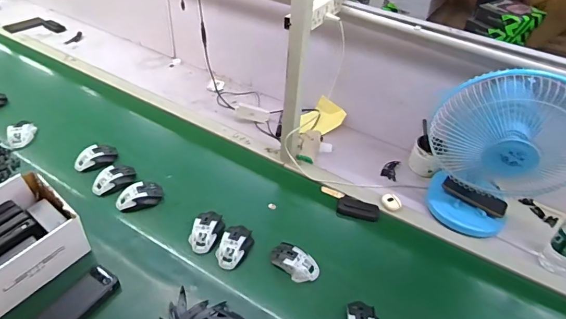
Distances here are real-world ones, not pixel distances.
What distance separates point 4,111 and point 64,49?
17.20 inches

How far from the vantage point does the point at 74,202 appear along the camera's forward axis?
3.315 feet

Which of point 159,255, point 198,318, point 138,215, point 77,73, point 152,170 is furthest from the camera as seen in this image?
point 77,73

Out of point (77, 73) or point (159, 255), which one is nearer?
point (159, 255)

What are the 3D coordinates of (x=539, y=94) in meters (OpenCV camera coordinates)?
(0.499, -0.126, 0.744)

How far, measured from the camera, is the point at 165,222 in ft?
3.339

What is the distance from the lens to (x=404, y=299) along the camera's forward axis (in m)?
0.878

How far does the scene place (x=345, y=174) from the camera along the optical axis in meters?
1.172

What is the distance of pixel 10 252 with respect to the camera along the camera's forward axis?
2.732 feet

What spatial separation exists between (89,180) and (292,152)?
0.576 metres

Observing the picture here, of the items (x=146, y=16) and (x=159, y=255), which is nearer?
(x=159, y=255)

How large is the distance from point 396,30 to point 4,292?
3.519 feet

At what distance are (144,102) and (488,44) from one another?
1.086 metres

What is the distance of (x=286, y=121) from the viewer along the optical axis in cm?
106.8

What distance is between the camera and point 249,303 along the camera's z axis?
83.7 cm

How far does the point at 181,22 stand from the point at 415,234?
1144mm

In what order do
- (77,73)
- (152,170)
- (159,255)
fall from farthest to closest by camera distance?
(77,73)
(152,170)
(159,255)

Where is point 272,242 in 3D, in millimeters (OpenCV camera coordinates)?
(-25, 206, 977)

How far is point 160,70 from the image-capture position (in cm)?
152.8

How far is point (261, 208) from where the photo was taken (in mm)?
1043

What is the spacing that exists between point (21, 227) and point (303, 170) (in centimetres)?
70.5

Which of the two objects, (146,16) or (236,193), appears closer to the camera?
(236,193)

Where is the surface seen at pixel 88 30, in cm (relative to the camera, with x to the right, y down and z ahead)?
(-86.7, -57.6, 173.2)
